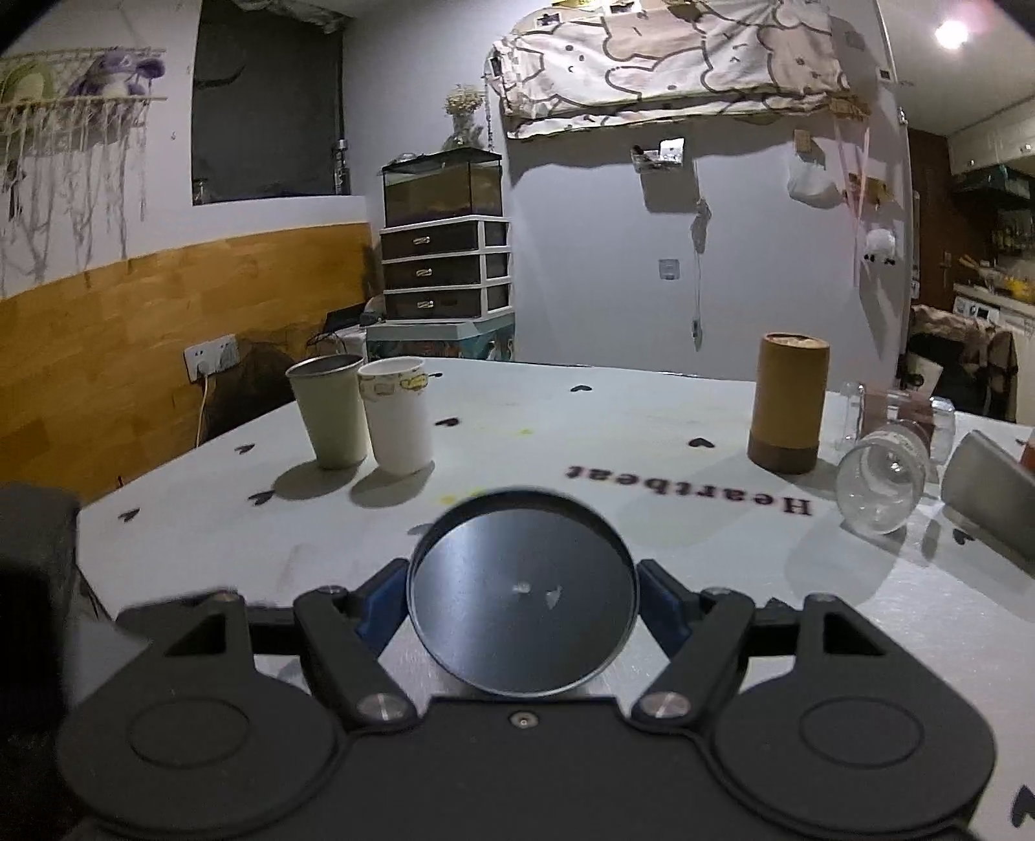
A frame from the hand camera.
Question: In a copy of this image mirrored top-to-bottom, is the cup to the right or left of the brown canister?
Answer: left

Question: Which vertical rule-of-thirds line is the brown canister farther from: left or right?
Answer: left

